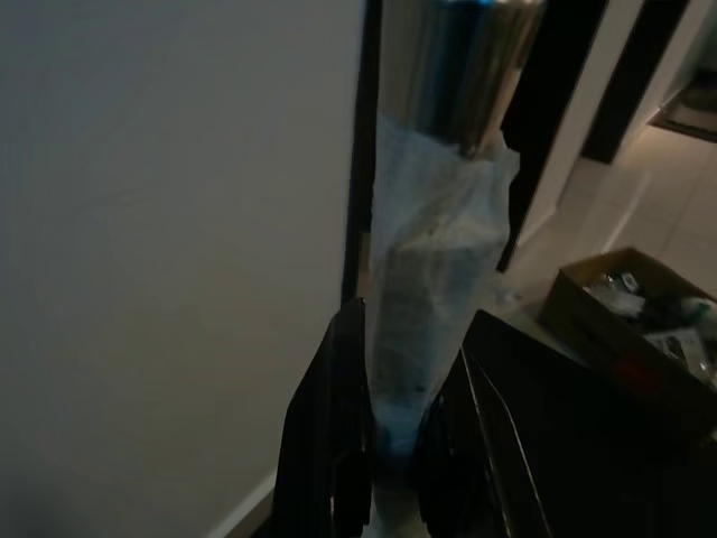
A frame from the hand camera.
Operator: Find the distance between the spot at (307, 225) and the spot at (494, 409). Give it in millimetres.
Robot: Straight line: 398 mm.
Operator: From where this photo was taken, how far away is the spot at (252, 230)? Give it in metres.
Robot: Roughly 0.404 m.
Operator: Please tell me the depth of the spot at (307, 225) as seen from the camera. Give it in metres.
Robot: Close to 0.463 m.
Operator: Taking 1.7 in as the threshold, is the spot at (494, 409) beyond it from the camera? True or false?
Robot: True
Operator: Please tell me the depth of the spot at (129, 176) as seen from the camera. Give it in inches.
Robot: 11.5 in from the camera.
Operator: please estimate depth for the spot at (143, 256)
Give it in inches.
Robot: I'd say 13.0 in.
